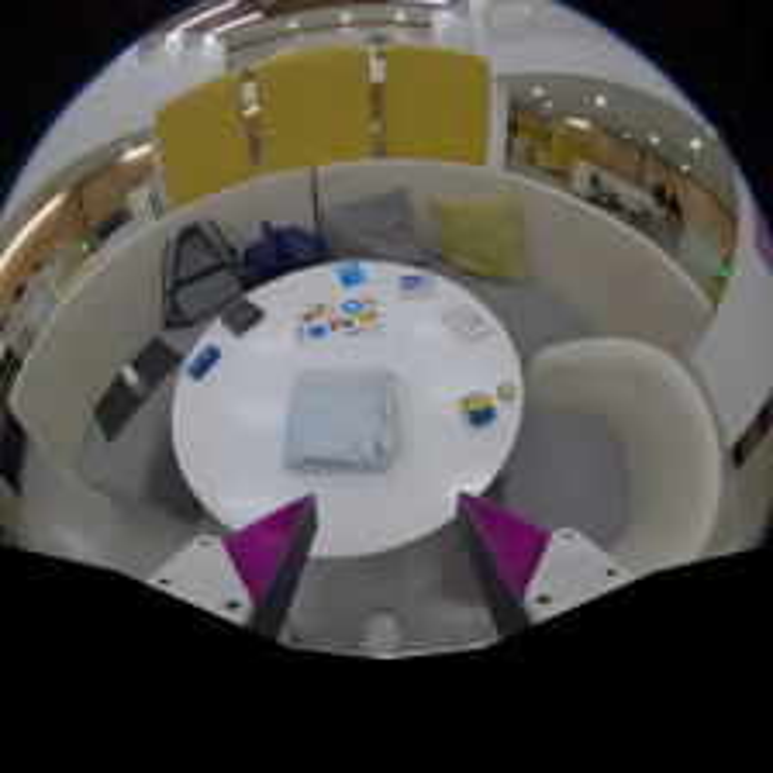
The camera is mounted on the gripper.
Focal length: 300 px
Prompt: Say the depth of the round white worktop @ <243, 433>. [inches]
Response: 21.5 in

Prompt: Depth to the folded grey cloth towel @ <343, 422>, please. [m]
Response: 0.514 m

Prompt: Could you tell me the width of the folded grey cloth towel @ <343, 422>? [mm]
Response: 189 mm

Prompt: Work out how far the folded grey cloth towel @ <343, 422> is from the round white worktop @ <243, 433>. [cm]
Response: 21.4 cm

